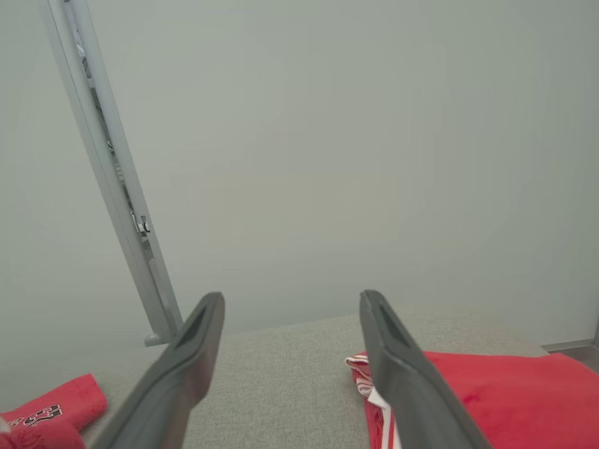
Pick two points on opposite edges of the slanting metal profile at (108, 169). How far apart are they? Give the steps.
Actual size: about 7.5 cm
Edge pixels: (95, 174), (132, 162)
Size in the image = sqrt((132 - 95)^2 + (174 - 162)^2) = 39 px
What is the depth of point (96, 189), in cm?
64.2
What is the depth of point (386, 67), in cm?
58.1
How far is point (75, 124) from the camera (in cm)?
60.7
